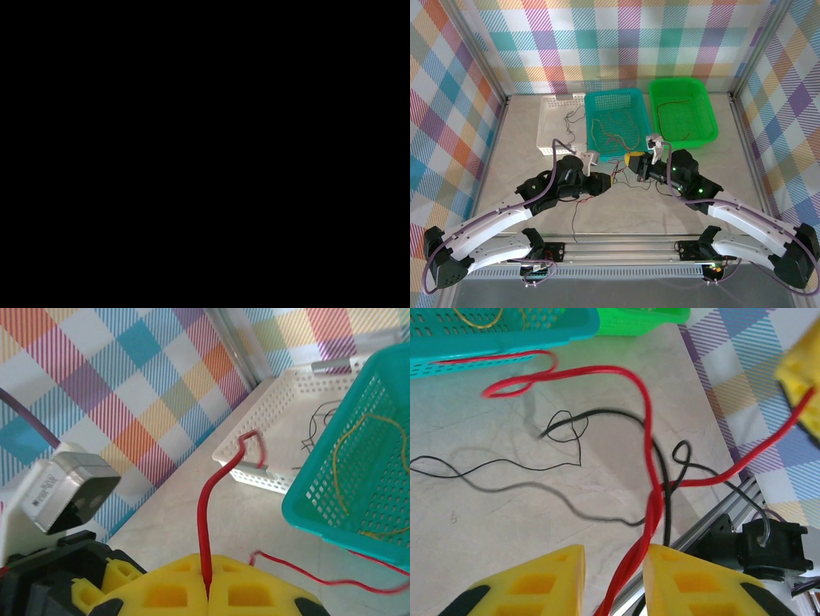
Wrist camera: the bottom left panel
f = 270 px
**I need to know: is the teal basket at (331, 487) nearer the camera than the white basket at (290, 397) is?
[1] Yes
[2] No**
[1] Yes

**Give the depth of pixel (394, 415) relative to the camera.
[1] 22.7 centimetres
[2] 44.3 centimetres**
[2] 44.3 centimetres

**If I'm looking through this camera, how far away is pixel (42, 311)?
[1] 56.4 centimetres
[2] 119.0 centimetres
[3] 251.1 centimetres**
[1] 56.4 centimetres

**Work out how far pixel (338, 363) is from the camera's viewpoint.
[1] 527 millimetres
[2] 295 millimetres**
[1] 527 millimetres

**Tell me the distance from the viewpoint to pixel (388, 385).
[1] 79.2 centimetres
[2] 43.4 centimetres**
[2] 43.4 centimetres

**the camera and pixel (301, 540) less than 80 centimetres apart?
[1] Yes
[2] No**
[1] Yes

